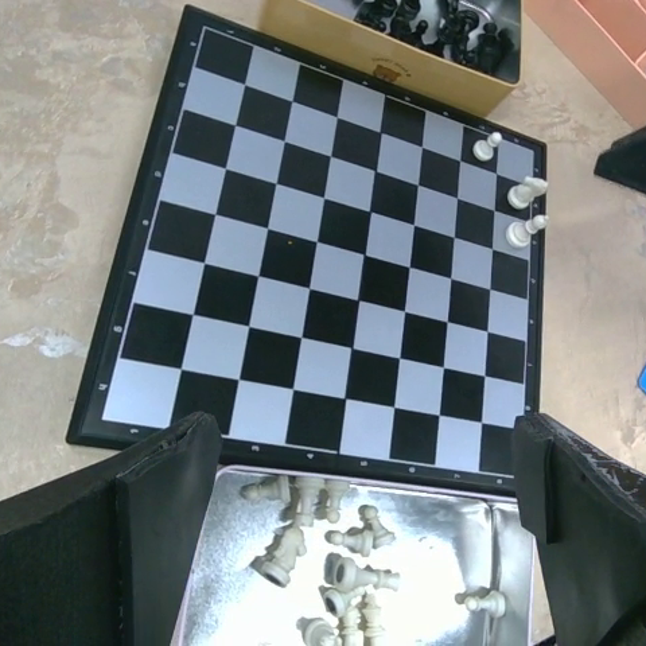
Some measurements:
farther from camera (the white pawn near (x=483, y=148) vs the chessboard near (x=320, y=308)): the white pawn
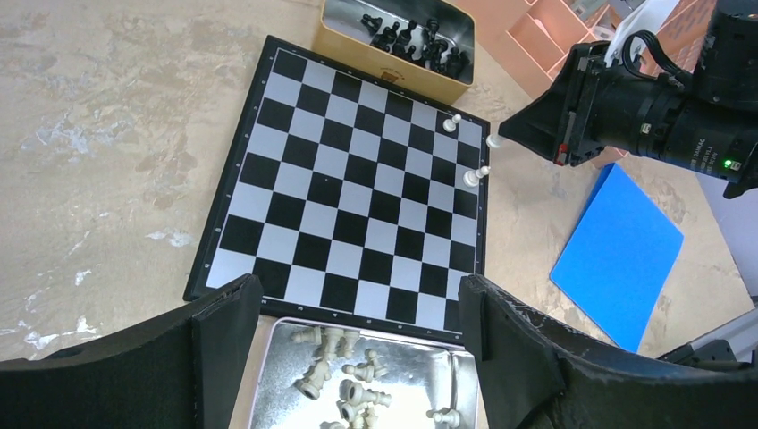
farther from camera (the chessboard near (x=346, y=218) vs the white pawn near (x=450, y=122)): the white pawn
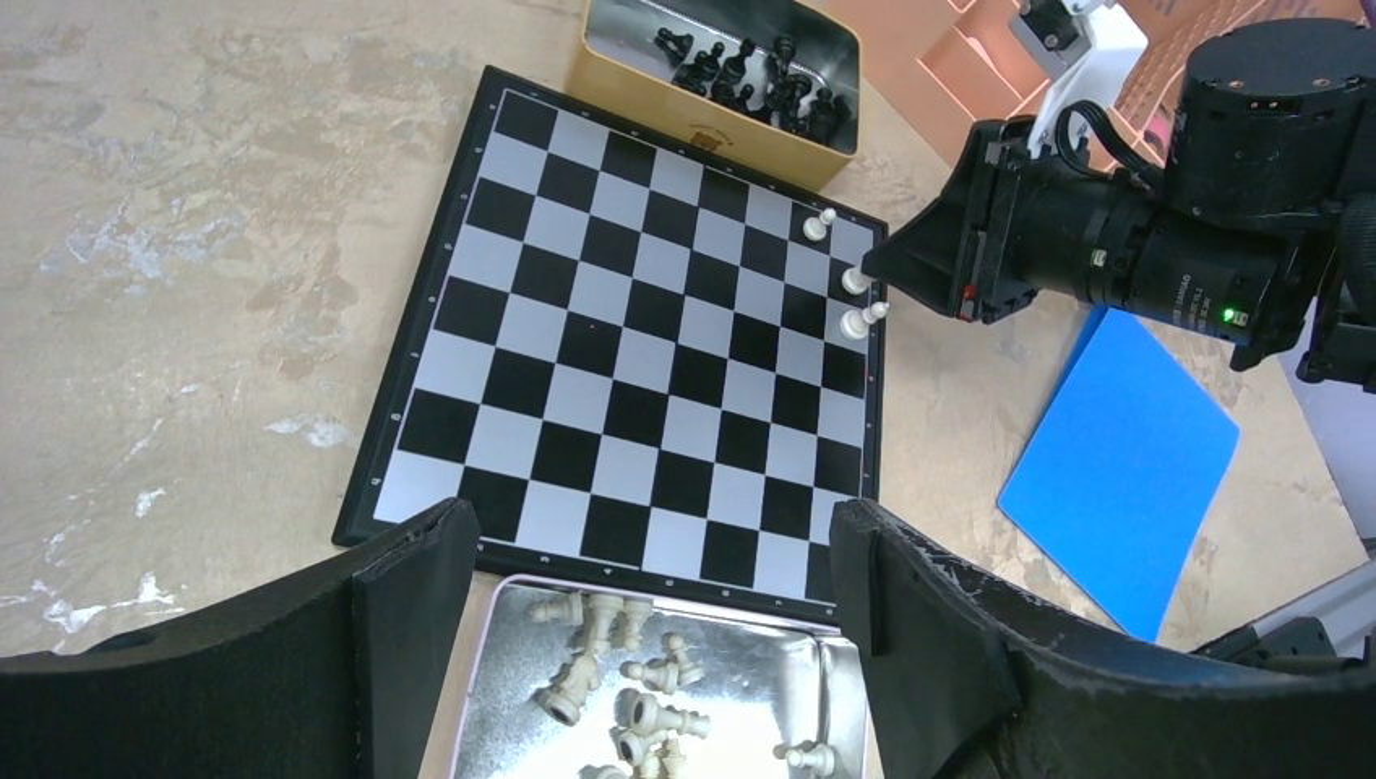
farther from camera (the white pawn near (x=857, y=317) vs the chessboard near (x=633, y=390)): the white pawn
